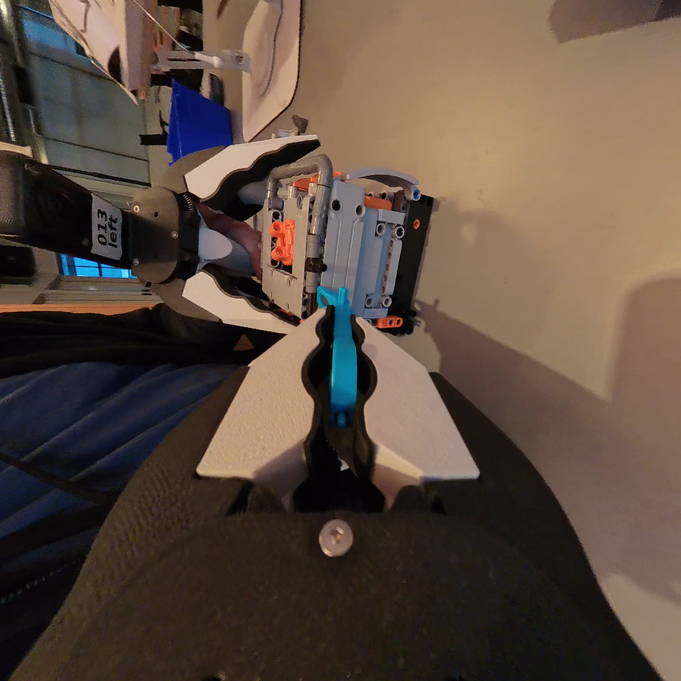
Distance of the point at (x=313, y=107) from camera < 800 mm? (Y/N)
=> Y
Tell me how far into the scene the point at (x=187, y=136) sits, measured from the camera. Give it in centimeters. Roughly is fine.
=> 54
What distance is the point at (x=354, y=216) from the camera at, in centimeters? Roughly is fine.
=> 16
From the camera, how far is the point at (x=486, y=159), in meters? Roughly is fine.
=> 0.18
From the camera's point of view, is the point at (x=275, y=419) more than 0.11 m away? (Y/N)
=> N
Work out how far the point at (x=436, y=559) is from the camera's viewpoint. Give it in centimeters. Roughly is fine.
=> 5
